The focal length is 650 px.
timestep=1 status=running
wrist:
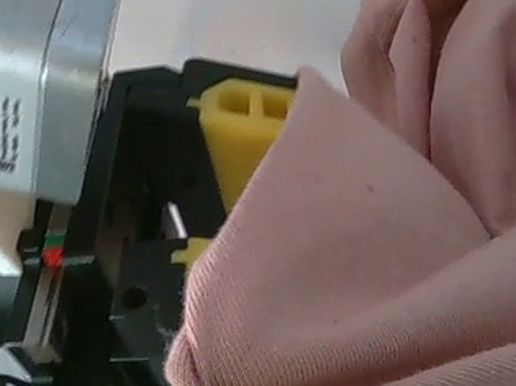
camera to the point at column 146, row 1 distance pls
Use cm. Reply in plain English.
The distance between the lens and the point at column 146, row 1 is 58.8 centimeters.

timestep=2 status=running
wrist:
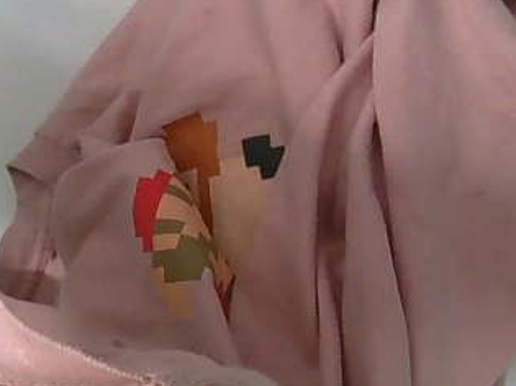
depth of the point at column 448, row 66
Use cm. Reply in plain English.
The point at column 448, row 66 sits 26.2 centimeters from the camera.

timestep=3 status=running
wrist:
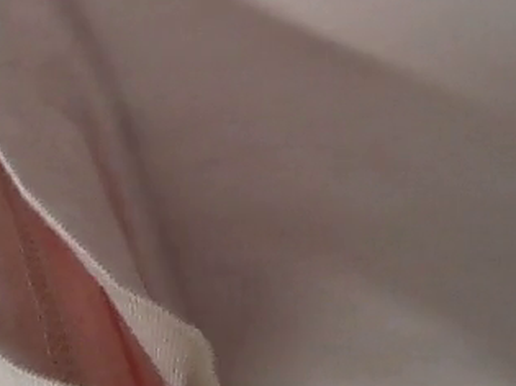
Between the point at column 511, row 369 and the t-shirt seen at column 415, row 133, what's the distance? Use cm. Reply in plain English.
As the crow flies, the point at column 511, row 369 to the t-shirt seen at column 415, row 133 is 4.8 centimeters.

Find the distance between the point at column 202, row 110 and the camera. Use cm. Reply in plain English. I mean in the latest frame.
Looking through the camera, the point at column 202, row 110 is about 14.8 centimeters away.

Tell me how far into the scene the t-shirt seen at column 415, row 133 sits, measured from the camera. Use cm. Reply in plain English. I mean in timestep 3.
Measured from the camera, the t-shirt seen at column 415, row 133 is 13.2 centimeters away.

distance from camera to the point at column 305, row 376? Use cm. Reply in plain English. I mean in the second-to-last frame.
In camera coordinates, the point at column 305, row 376 has a depth of 25.1 centimeters.

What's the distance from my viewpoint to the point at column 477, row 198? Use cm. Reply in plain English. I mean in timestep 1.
The depth of the point at column 477, row 198 is 24.3 centimeters.

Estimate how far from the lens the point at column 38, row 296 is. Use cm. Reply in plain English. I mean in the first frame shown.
The estimated depth of the point at column 38, row 296 from the camera is 14.9 centimeters.

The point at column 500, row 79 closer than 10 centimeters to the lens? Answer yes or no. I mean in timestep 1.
No

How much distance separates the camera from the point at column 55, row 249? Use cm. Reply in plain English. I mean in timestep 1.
The estimated depth of the point at column 55, row 249 from the camera is 15.3 centimeters.

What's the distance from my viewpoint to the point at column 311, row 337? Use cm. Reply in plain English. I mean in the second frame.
The point at column 311, row 337 has a depth from the camera of 25.4 centimeters.

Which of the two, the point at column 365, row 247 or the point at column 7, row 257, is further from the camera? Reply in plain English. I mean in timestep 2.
Comparing the point at column 7, row 257 and the point at column 365, row 247, the more distant object is the point at column 7, row 257.

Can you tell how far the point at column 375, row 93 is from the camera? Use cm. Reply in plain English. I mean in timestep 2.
The scene depth at the point at column 375, row 93 is 25.9 centimeters.

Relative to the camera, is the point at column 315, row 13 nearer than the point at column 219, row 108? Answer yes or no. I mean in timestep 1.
No

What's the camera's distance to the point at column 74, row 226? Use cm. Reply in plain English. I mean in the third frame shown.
In camera coordinates, the point at column 74, row 226 has a depth of 14.0 centimeters.

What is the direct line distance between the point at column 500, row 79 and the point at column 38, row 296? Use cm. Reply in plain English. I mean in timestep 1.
As the crow flies, the point at column 500, row 79 to the point at column 38, row 296 is 17.9 centimeters.

